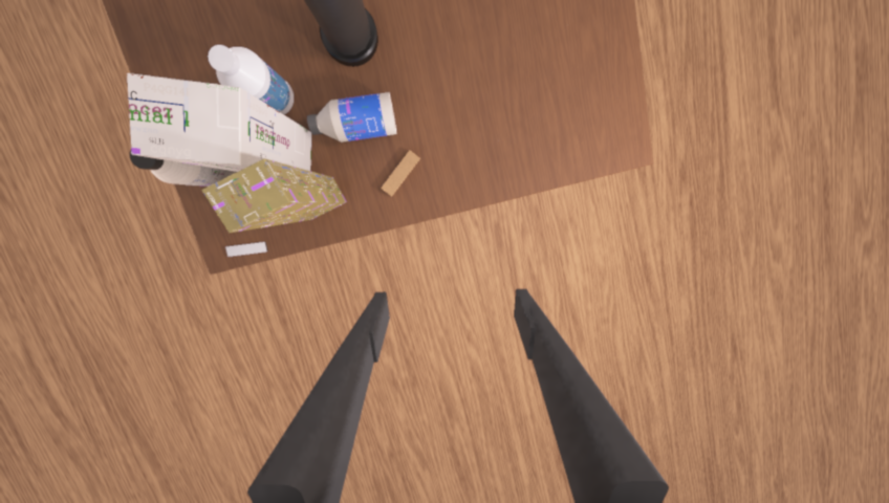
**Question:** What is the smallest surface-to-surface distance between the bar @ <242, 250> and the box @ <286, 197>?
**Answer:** 4 inches

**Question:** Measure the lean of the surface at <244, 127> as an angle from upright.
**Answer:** 2°

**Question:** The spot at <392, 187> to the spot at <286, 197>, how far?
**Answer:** 10 inches

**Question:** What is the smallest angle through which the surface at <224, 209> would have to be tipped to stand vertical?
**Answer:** 90°

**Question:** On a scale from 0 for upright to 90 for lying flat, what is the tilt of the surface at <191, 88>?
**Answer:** 90°

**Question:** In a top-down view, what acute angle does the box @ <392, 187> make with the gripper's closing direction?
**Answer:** 50°

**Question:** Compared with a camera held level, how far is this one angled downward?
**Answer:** 80°

